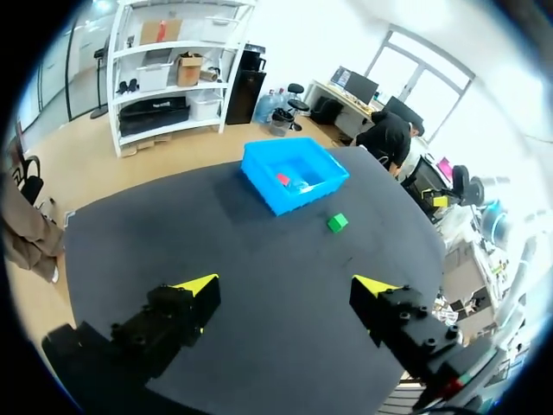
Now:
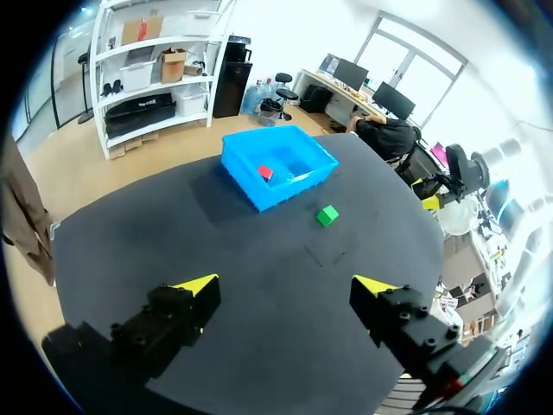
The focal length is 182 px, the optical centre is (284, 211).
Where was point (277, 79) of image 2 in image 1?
[290, 89]
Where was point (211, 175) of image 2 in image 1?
[231, 179]
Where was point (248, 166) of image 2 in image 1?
[268, 173]
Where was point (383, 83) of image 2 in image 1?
[392, 97]
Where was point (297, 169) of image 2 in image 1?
[311, 179]
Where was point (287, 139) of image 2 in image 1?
[302, 150]
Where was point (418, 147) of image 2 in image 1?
[424, 162]
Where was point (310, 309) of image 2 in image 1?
[320, 307]
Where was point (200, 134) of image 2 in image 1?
[212, 139]
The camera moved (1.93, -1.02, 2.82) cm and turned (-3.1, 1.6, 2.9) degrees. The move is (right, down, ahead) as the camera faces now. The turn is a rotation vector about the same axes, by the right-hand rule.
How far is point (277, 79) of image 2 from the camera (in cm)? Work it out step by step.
In image 1: (290, 89)
Lens distortion: too large to triangulate
Depth by eye ≈ 187.8 cm
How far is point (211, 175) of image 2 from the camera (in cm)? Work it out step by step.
In image 1: (231, 179)
Lens distortion: too large to triangulate
Depth by eye ≈ 35.8 cm
